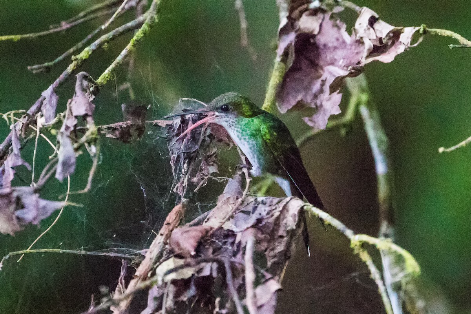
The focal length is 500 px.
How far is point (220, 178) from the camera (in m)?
0.280
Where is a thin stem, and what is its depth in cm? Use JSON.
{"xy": [53, 221], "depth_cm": 26.3}
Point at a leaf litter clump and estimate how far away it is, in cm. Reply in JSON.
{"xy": [330, 55], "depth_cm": 30.4}
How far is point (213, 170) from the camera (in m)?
0.273
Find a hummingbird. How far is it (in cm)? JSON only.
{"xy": [261, 144], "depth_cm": 29.5}
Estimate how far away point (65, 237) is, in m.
0.270
